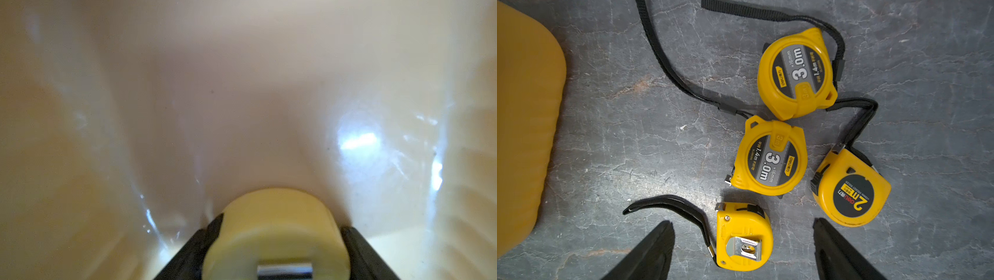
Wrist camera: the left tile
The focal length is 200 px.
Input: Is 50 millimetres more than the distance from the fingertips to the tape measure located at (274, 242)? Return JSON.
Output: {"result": true}
